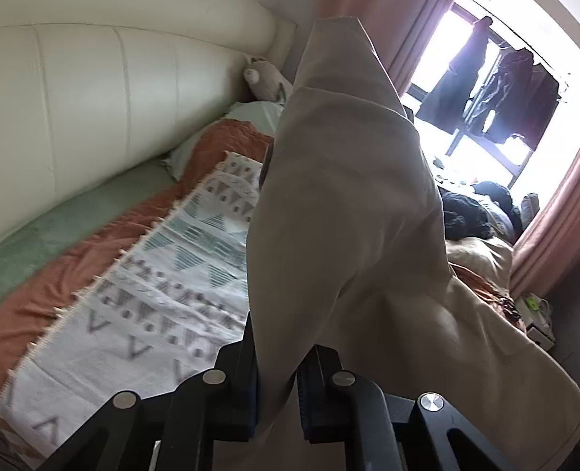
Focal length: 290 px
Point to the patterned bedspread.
(x=164, y=287)

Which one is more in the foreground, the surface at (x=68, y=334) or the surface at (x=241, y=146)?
the surface at (x=68, y=334)

